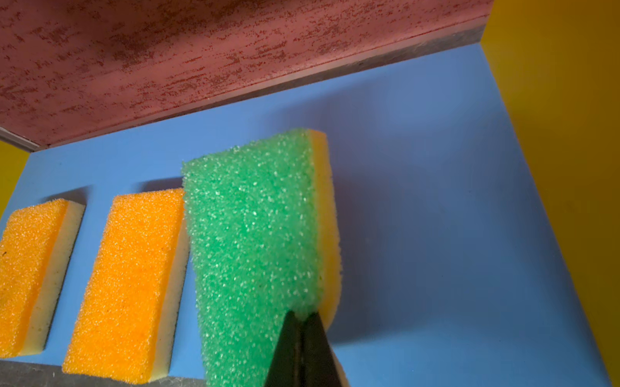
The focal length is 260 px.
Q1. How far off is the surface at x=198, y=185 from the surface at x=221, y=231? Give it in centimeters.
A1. 2.3 centimeters

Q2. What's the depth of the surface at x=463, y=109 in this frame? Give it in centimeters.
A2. 17.6 centimeters

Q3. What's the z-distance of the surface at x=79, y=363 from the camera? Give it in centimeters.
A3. 16.7 centimeters

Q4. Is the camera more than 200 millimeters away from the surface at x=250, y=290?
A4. no

